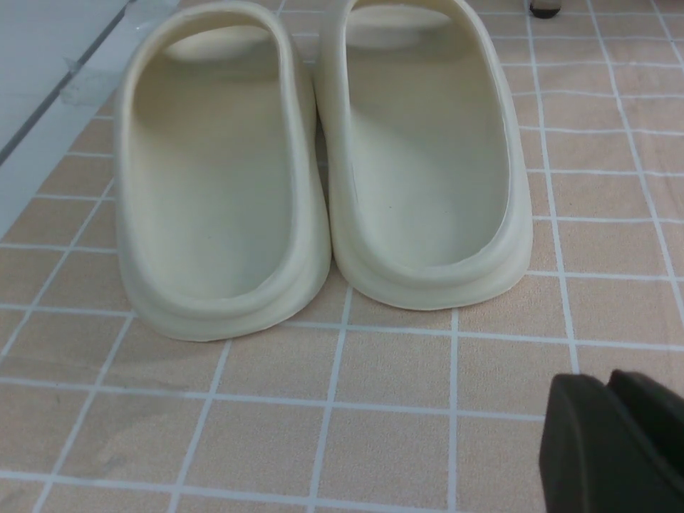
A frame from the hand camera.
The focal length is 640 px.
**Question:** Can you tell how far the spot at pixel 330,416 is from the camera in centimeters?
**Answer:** 25.2 cm.

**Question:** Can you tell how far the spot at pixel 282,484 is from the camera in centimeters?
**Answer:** 23.3 cm.

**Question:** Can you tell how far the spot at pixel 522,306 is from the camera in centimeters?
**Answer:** 28.5 cm.

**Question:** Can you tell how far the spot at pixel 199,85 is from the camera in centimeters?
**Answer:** 36.2 cm.

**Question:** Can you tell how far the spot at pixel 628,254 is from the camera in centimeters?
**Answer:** 30.3 cm.

